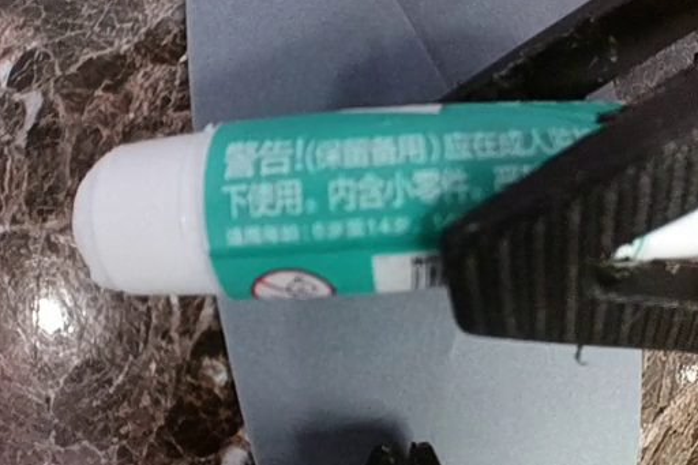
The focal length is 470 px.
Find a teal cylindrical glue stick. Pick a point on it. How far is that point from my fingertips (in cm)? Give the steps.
Where the fingertips would meet: pixel (402, 462), depth ≈ 9.2 cm
Teal cylindrical glue stick: pixel (326, 205), depth ≈ 4.8 cm
Ahead = object depth − fingertip depth = 4.8 − 9.2 = -4.4 cm
Right of the fingertips ≈ -0.9 cm
Down from the fingertips ≈ -5.5 cm
Distance = √(ahead² + right² + down²) = √((-4.4)² + (-0.9)² + (-5.5)²) = 7.1 cm
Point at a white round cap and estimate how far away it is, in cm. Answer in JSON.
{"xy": [138, 206], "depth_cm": 4.9}
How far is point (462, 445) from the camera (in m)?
0.102
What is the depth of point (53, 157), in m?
0.076
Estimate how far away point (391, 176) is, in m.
0.048
